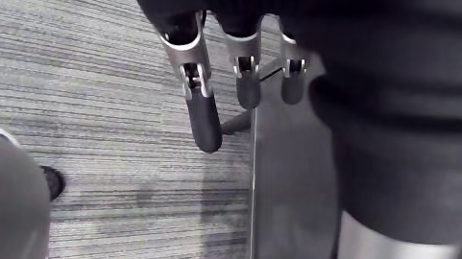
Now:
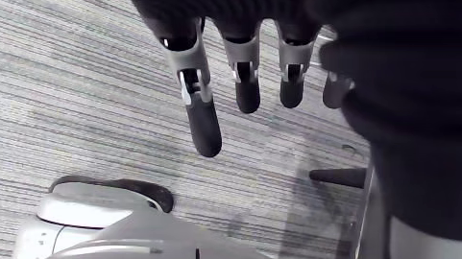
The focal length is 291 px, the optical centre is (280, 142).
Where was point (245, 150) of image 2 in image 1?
[138, 113]
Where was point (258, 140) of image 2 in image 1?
[152, 100]
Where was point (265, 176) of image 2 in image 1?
[169, 137]
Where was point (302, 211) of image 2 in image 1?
[218, 167]
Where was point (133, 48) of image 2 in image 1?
out of view
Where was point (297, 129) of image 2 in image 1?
hidden
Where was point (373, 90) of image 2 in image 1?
on the gripper
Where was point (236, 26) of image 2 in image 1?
on the gripper
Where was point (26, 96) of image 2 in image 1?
out of view
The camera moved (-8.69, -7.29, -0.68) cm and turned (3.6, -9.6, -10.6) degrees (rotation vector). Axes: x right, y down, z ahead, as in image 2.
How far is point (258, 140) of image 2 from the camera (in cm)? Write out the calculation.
In image 1: (152, 100)
Lens distortion: small
With the camera's turn undone = (152, 100) rotated by (-3.6, 9.6, 10.6) degrees = (215, 103)
Parallax in x = 215 - 258 = -43 px
Pixels from centre = 215 - 280 = -65 px
Depth = (focal length * move right - pixels from centre * move ahead) / parallax = (291 * (-8.69) - (-65) * (-0.68)) / (-43) = (-2528.79 - 44.2) / (-43) = -2572.99 / (-43) = 59.8 cm
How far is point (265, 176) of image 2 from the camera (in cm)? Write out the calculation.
In image 1: (169, 137)
Lens distortion: small
With the camera's turn undone = (169, 137) rotated by (-3.6, 9.6, 10.6) degrees = (223, 140)
Parallax in x = 223 - 265 = -42 px
Pixels from centre = 223 - 280 = -57 px
Depth = (focal length * move right - pixels from centre * move ahead) / parallax = (291 * (-8.69) - (-57) * (-0.68)) / (-42) = (-2528.79 - 38.76) / (-42) = -2567.55 / (-42) = 61.1 cm
